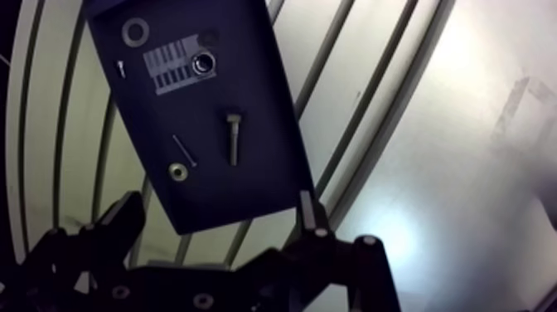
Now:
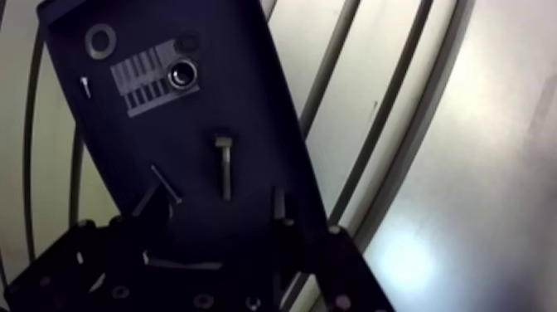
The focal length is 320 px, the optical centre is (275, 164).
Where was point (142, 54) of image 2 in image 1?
[171, 45]
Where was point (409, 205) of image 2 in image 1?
[383, 179]
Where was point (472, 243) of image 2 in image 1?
[443, 219]
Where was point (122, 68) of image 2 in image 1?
[153, 55]
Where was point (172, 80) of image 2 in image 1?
[195, 68]
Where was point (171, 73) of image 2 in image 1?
[195, 62]
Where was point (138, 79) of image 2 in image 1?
[166, 64]
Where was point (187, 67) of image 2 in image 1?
[208, 58]
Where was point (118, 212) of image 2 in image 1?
[143, 174]
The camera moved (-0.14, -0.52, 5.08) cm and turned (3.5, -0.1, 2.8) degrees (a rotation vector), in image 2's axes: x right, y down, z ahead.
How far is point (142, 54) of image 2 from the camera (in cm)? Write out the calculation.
In image 1: (171, 45)
Lens distortion: too large to triangulate
Estimated depth: about 17.7 cm
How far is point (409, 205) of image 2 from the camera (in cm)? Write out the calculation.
In image 1: (383, 179)
Lens distortion: too large to triangulate
Estimated depth: about 22.6 cm
